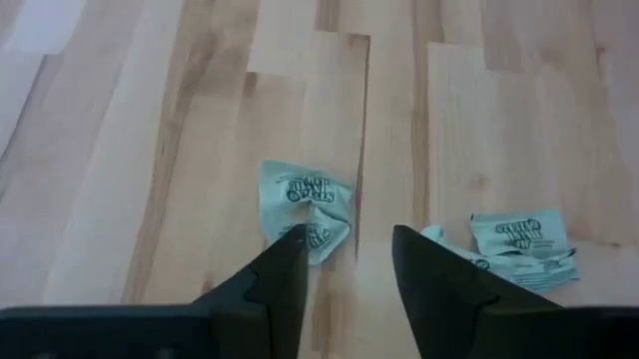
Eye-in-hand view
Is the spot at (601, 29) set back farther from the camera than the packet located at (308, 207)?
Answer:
yes
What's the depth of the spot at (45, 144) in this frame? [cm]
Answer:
about 20.8 cm
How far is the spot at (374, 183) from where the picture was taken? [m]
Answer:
about 0.207 m
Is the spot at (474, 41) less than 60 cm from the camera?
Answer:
yes
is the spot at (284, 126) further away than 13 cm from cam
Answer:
yes
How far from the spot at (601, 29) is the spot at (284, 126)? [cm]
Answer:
about 26.5 cm
